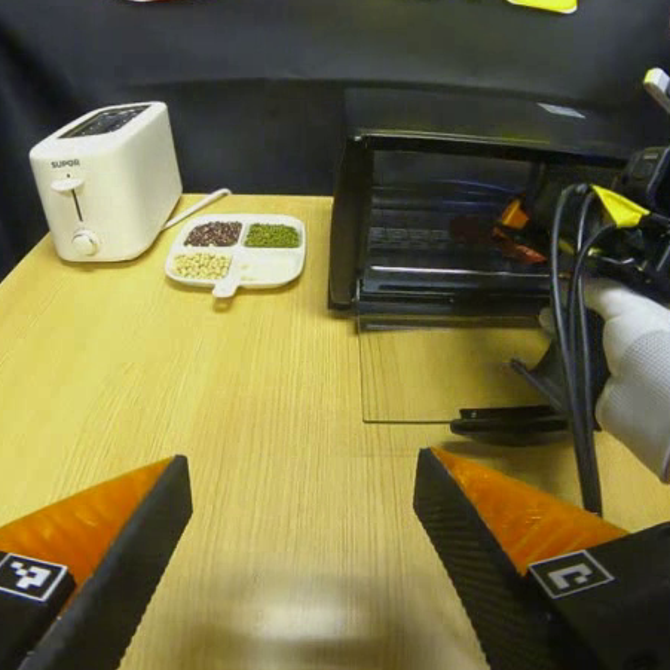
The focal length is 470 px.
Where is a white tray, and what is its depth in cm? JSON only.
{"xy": [262, 268], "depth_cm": 49.0}
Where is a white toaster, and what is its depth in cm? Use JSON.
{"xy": [104, 164], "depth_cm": 43.6}
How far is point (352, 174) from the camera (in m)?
0.358
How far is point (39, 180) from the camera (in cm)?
43.8
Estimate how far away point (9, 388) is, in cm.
34.3
